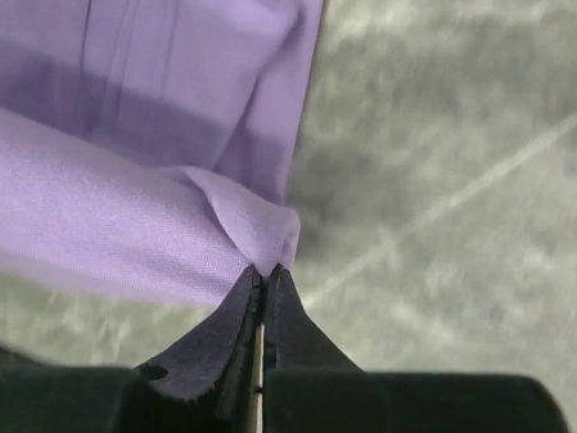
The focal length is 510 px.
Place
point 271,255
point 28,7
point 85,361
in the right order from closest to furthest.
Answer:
point 271,255, point 28,7, point 85,361

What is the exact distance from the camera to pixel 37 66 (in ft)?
0.883

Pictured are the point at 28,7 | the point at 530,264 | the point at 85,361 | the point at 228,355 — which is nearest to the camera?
the point at 228,355

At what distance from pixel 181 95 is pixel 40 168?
0.436ft

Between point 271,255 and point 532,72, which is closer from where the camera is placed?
point 271,255

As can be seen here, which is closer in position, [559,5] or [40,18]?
[559,5]

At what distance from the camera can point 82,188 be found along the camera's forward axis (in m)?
0.150

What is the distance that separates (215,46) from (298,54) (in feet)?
0.142

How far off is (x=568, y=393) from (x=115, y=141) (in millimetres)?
339

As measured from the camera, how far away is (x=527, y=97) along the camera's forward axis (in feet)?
0.837

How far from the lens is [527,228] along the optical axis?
11.39 inches

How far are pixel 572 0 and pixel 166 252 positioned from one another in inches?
8.55

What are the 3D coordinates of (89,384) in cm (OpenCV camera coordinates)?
(-1.3, 1.1, 3.3)

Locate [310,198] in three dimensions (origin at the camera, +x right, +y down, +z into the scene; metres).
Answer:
(0.013, -0.010, 0.294)

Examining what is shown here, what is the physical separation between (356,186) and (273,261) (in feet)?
0.495

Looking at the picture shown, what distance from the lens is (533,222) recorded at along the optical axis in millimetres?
287

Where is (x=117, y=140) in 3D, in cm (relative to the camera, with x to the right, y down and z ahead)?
(-9.5, -4.2, 27.9)

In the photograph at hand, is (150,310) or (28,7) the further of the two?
(150,310)

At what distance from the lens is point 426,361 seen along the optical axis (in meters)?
0.345

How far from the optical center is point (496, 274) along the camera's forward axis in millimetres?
306

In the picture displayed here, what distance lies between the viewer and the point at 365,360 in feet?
1.147

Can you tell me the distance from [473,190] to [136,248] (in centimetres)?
19.8

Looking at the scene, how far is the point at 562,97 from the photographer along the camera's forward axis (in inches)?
9.98
